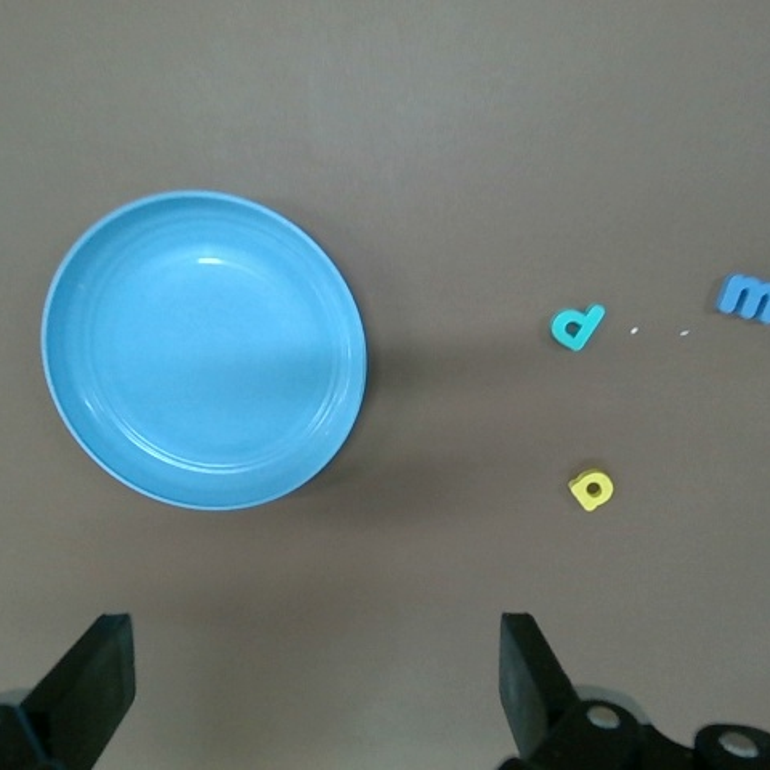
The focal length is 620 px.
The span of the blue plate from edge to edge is 197 mm.
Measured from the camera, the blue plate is 393 mm away.
